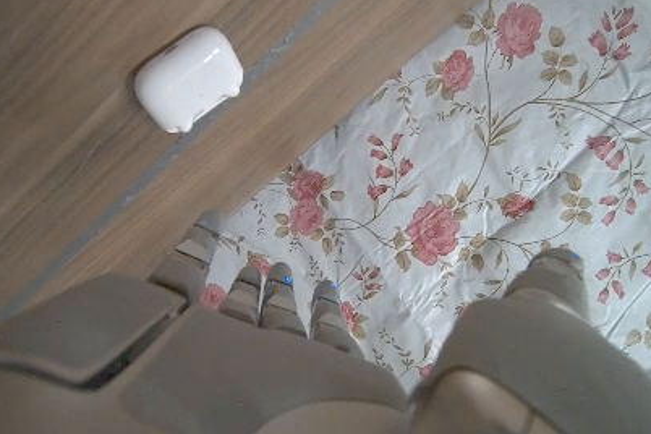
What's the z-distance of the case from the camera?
The case appears at a camera distance of 0.202 m.
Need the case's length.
The estimate for the length of the case is 0.060 m.
